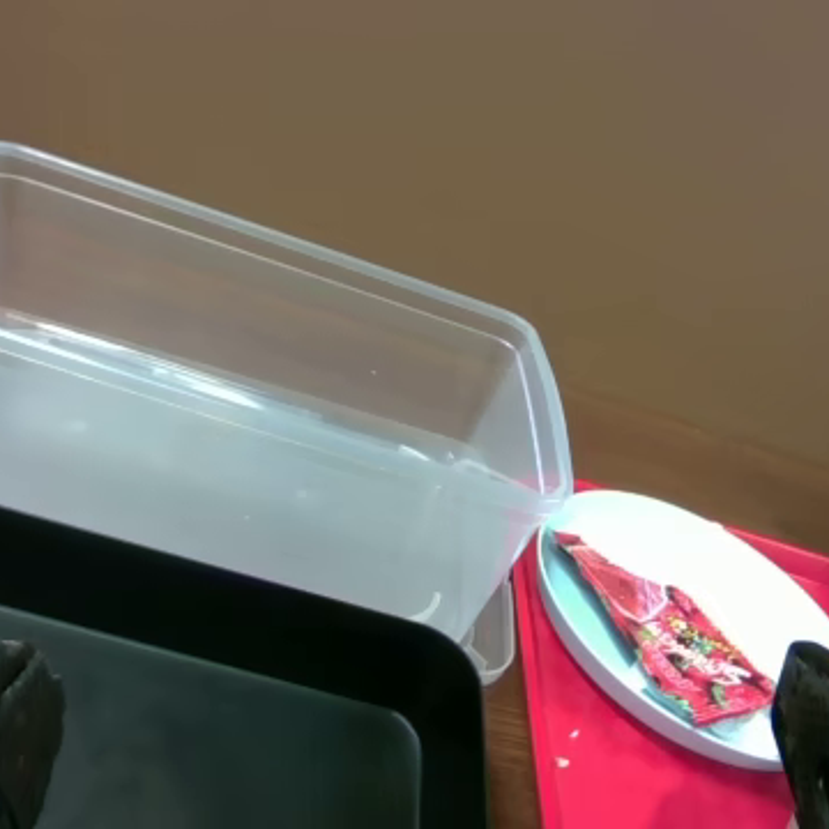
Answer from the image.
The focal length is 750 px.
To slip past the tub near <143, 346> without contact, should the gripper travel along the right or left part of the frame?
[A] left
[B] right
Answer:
[B]
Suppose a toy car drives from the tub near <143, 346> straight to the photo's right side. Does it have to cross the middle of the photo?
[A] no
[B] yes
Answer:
[B]
